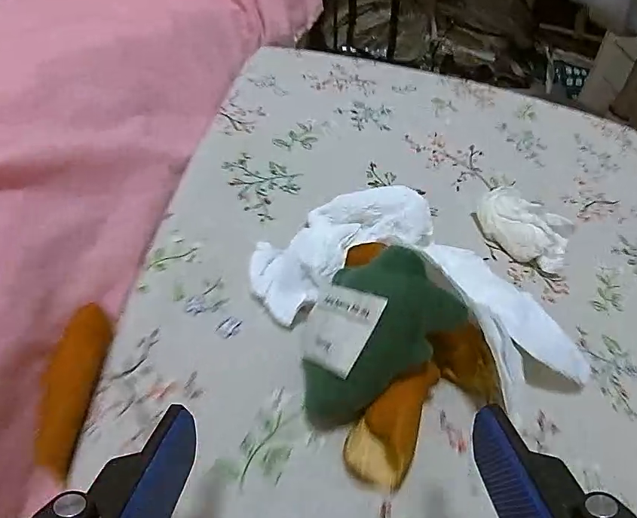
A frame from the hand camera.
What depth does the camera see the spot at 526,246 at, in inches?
Approx. 9.4 in
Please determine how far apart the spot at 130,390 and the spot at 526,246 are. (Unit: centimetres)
Approx. 20.9 cm
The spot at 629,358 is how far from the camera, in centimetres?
Approx. 20.7 cm
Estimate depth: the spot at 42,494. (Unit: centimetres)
Approx. 13.3 cm
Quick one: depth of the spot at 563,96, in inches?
Approx. 52.9 in
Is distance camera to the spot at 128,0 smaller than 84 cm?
Yes
